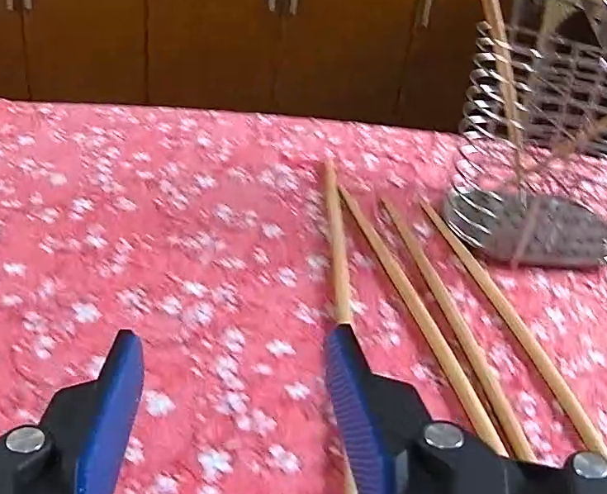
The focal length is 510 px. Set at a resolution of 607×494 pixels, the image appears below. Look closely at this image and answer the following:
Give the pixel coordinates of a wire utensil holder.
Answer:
[560, 163]

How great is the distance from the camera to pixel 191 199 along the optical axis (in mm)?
297

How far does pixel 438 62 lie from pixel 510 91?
1225 mm

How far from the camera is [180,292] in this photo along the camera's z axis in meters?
0.237

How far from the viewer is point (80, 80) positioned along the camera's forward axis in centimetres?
130.3

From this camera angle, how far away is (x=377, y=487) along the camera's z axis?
75mm

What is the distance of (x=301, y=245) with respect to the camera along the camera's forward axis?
277mm

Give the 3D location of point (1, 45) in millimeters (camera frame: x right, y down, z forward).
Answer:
(-857, -578, 1194)

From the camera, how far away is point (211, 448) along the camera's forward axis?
0.579 feet

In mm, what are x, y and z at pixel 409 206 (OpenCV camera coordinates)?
(68, -26, 324)

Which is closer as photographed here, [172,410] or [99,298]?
[172,410]

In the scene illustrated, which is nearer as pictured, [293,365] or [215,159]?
[293,365]

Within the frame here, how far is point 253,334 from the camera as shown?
0.223 metres

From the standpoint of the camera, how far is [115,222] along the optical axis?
10.60 inches

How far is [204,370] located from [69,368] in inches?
2.22

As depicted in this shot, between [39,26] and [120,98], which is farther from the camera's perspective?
[120,98]

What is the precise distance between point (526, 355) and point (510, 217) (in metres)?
0.112
